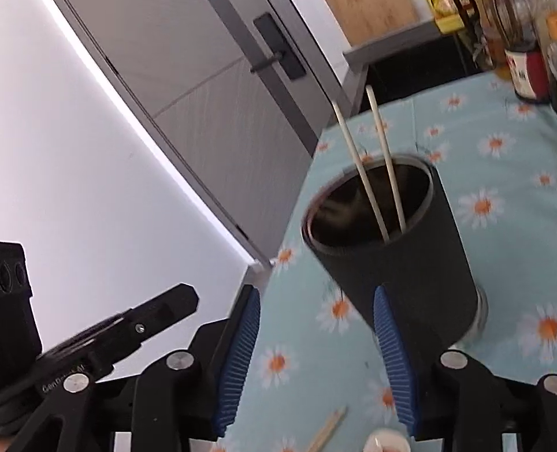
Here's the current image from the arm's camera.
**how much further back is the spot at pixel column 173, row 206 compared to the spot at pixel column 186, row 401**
1.67 m.

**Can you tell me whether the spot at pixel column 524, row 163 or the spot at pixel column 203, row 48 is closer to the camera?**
The spot at pixel column 524, row 163.

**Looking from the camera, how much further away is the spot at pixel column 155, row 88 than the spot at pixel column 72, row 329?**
0.24 m.

